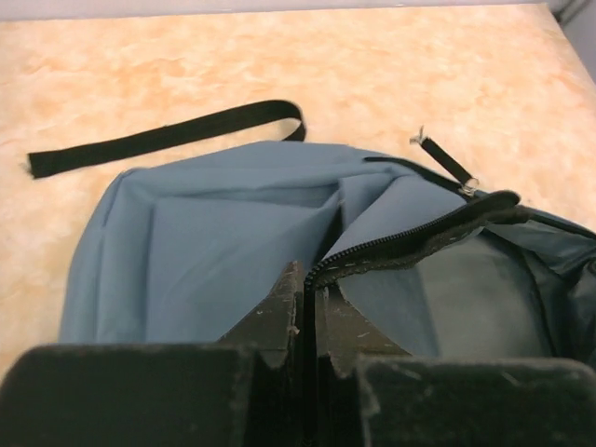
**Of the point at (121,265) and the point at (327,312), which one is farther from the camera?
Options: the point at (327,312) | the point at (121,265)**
the point at (121,265)

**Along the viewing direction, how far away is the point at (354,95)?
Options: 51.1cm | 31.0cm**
51.1cm

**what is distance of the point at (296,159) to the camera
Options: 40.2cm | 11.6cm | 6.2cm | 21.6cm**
40.2cm

